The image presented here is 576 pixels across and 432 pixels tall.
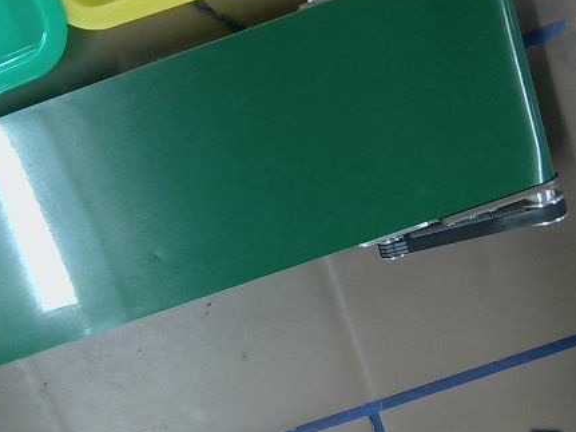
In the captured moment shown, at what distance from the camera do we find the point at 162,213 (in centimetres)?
39.0

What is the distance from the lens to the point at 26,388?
0.492m

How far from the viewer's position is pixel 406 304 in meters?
0.487

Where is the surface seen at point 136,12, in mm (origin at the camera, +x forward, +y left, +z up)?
(405, 99, 133)

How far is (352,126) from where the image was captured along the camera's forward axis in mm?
381

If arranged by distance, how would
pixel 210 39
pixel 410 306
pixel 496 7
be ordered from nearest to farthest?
pixel 496 7, pixel 210 39, pixel 410 306

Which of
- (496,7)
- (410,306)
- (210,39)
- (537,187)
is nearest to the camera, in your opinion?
(496,7)

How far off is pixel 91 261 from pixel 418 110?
0.745 feet

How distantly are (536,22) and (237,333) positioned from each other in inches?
12.67

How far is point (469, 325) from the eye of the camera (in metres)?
0.493

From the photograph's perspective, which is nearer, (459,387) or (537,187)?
(537,187)

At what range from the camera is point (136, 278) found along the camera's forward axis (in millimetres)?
399

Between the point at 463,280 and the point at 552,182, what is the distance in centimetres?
11.8

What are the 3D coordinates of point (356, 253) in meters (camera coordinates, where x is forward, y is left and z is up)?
(0.476, -0.053, -0.029)

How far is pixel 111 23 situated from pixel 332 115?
15.8 cm

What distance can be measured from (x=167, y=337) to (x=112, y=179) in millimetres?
156

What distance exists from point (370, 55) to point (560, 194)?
0.156 m

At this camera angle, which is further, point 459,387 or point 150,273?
point 459,387

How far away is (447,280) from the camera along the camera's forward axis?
19.04 inches

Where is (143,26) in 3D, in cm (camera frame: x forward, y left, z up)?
(43.3, 10.1, 13.3)

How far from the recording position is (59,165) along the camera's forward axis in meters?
0.382

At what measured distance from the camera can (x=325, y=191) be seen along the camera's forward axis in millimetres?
390

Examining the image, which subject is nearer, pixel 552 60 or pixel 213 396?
pixel 552 60
